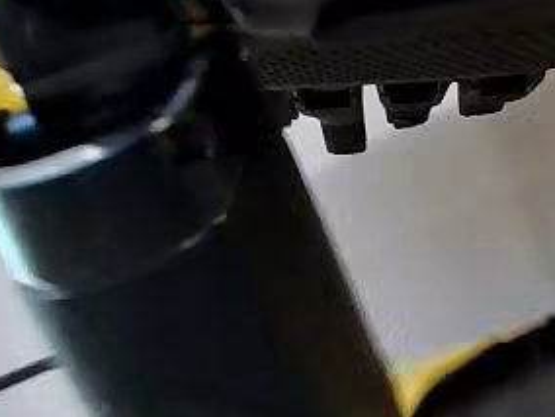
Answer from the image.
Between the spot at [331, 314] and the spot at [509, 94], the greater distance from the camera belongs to the spot at [509, 94].
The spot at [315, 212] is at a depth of 2.7 in.
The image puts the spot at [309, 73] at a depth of 2.9 in.
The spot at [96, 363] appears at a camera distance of 2.4 in.
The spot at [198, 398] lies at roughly 2.4 in from the camera.
